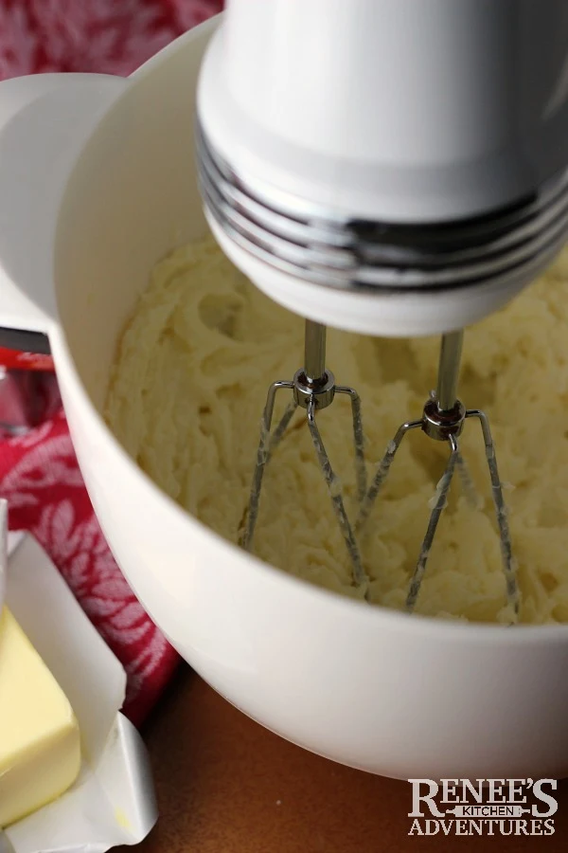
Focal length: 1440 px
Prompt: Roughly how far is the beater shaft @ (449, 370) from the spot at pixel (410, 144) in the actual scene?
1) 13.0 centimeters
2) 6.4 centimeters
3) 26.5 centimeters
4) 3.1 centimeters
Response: 1)

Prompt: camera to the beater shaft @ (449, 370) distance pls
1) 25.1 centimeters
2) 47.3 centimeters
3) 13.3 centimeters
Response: 2)

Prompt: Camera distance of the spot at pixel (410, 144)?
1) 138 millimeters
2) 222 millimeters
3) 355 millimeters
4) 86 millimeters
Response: 3)

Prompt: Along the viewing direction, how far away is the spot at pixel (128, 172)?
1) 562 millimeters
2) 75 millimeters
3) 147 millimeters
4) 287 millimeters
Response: 1)

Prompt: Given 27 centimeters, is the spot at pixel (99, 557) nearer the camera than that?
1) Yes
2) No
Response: 2)

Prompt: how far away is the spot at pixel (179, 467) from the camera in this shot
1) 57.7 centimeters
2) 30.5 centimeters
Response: 1)

